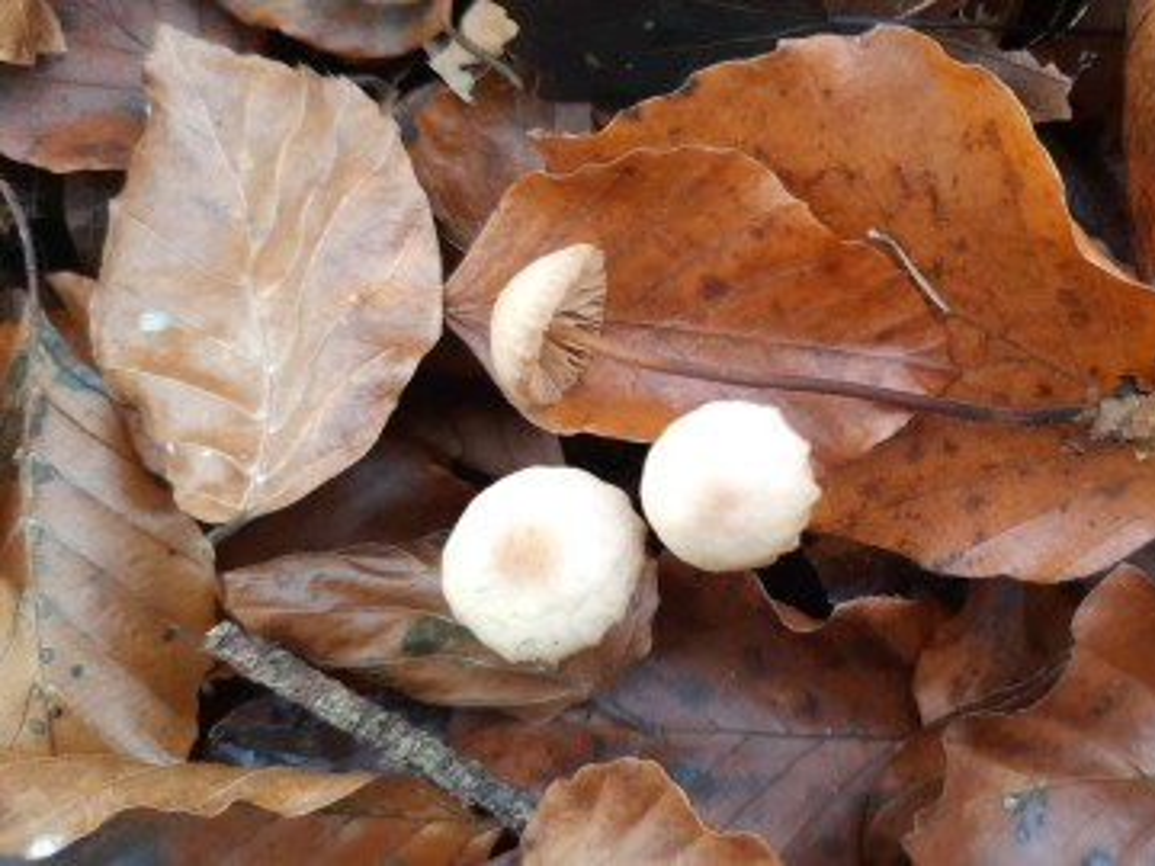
i need the depth for the brown leaf at pixel [992, 293]
Give it in centimeters. Roughly is fine. Just the number.
31
i wonder if the white mushroom cap at pixel [543, 562] is wider than 4 cm
Yes or no?
No
what length is the mushroom stem
Give it in centimeters. Roughly is fine. Just the number.
7
